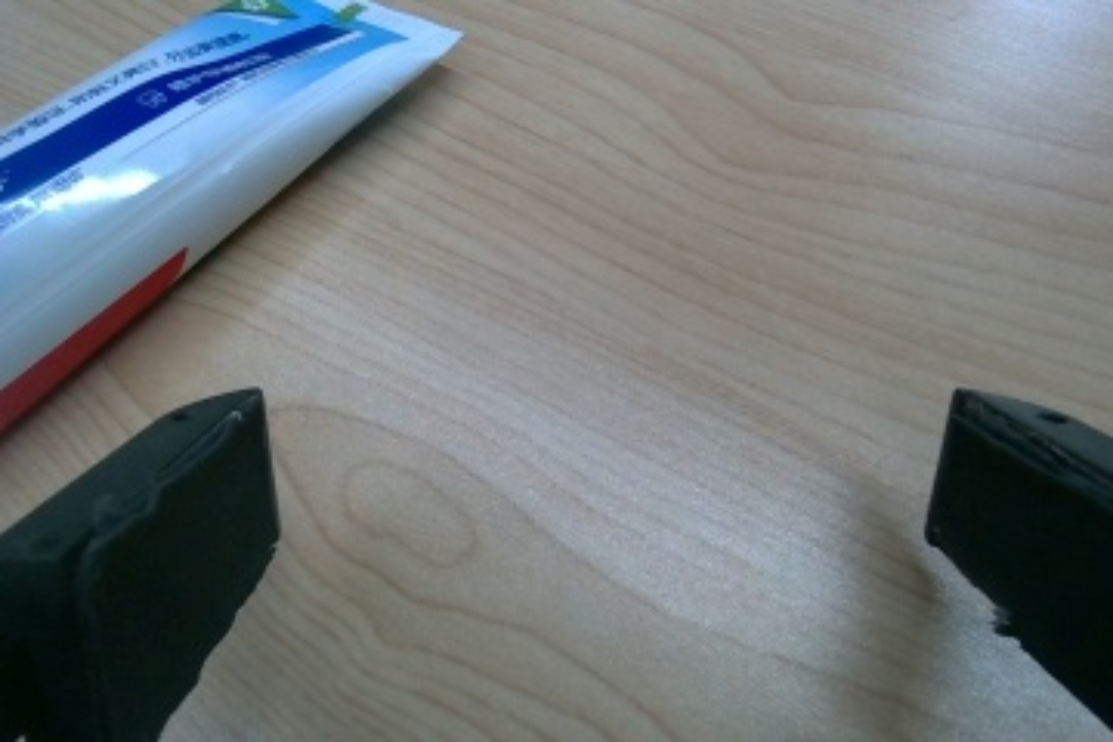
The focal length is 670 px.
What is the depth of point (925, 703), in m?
0.093
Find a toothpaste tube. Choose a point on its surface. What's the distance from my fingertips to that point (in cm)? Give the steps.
Where the fingertips would meet: at (593, 409), depth ~ 11.2 cm
Toothpaste tube: at (57, 224), depth ~ 11.1 cm
Forward = object depth - fingertip depth = 11.1 - 11.2 = -0.1 cm
Right of the fingertips ~ -8.9 cm
Down from the fingertips ~ -3.1 cm
Straight-line distance = sqrt(forward**2 + right**2 + down**2) = sqrt((-0.1)**2 + (-8.9)**2 + (-3.1)**2) = 9.4 cm
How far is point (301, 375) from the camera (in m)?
0.124
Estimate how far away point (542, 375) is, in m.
0.121
